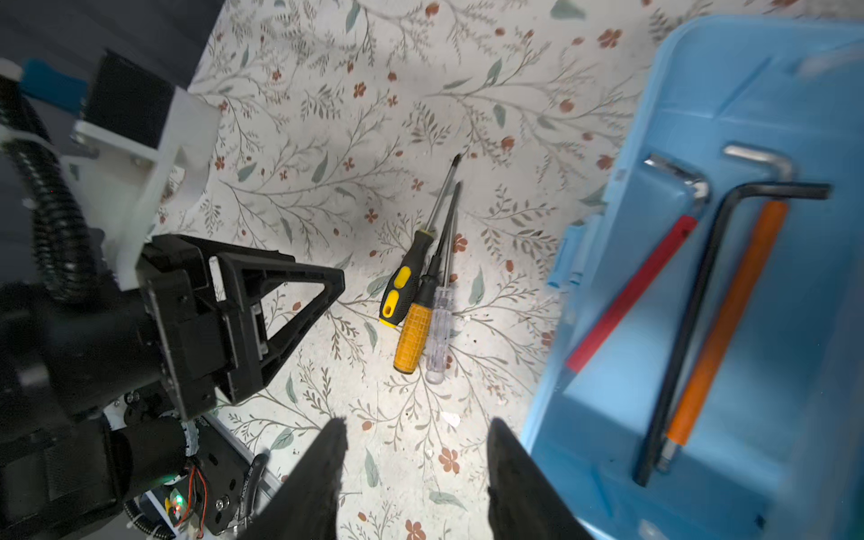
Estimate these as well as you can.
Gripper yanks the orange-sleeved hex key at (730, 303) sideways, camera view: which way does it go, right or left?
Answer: left
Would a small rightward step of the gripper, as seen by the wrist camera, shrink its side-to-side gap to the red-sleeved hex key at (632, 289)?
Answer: yes
